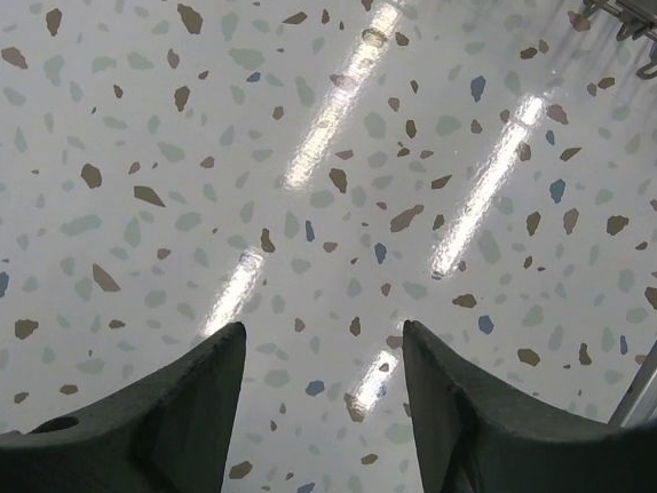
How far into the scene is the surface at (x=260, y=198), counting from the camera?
Somewhere near 13.7 inches.
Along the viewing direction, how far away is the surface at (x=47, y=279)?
Its depth is about 13.9 inches.
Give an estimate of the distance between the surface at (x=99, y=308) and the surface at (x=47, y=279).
1.8 inches or so.
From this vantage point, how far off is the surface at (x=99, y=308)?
I'd say 13.9 inches.
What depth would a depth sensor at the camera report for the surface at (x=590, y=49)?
13.3 inches or so.
